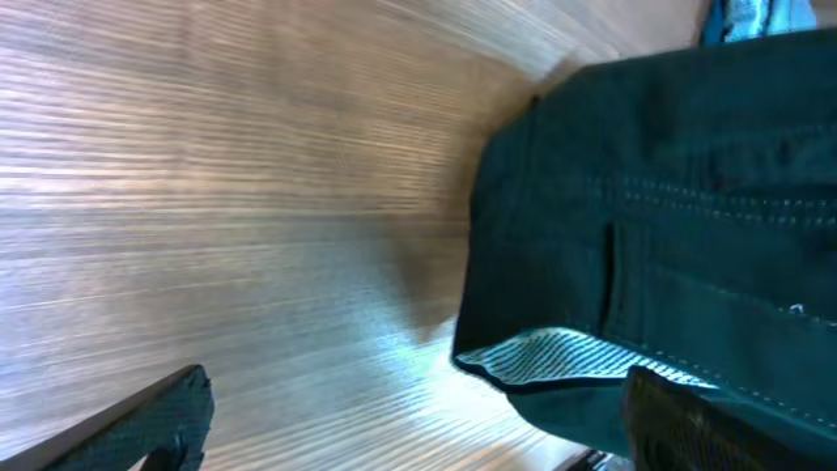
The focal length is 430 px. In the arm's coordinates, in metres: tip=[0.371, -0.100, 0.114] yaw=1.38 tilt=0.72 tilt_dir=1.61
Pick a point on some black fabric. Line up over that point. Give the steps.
Black fabric: at (687, 283)
Spot straight below the gripper: (229, 243)
Error right in the image ≈ 0.131 m
Error up in the image ≈ -0.007 m
Image right, in the arm's axes = (cos(yaw), sin(yaw)) = (cos(1.38), sin(1.38)) = (0.190, 0.982)
Image up, in the arm's axes = (-sin(yaw), cos(yaw)) = (-0.982, 0.190)
Move = error right × image right + error up × image up = 0.131 × (0.190, 0.982) + (-0.007) × (-0.982, 0.190) = (0.032, 0.127) m
Target = tip + move = (0.371, -0.100) + (0.032, 0.127) = (0.403, 0.027) m
Distance to move = √(0.032² + 0.127²) = 0.131 m
Already lined up (within 0.02 m)? 0.131 ≥ 0.02, so no
